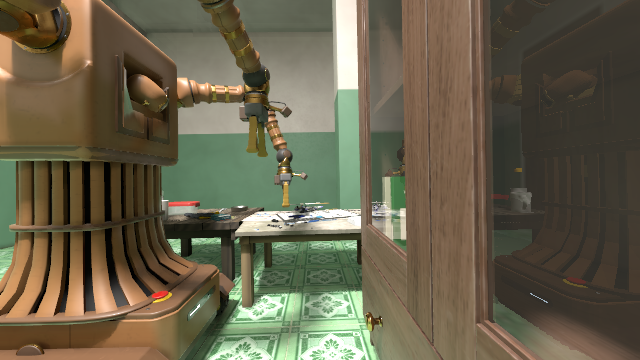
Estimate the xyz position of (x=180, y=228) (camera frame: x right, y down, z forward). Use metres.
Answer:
(-0.612, 0.213, 1.007)

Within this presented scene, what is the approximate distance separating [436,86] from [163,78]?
2.572 feet

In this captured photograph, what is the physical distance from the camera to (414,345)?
0.313 m

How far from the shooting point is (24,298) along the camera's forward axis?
0.480m

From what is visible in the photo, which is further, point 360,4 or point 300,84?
point 300,84

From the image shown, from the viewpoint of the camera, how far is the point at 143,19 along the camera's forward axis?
2.998 metres

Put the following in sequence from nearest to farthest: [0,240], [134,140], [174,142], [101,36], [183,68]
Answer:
[101,36], [134,140], [174,142], [0,240], [183,68]

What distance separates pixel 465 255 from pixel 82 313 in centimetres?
70.3

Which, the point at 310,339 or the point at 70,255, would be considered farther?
the point at 310,339

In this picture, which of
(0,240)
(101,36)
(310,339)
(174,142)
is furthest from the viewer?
(0,240)

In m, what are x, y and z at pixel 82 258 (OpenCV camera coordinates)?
(-0.519, 0.172, 0.502)

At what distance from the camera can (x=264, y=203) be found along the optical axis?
10.898ft

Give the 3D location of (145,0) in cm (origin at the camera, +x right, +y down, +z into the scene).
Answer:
(-204.0, -209.9, 268.6)

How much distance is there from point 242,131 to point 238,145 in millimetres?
210

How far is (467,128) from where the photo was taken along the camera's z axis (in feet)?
0.643

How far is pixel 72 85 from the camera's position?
46.0 centimetres

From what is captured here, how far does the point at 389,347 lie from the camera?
42.2cm

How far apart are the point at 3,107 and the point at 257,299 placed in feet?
2.813

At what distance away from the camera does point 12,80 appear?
0.460 meters

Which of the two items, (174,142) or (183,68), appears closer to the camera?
(174,142)

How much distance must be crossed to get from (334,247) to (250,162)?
7.147 ft

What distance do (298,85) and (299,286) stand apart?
9.711 feet

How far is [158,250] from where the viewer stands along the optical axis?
2.183 feet
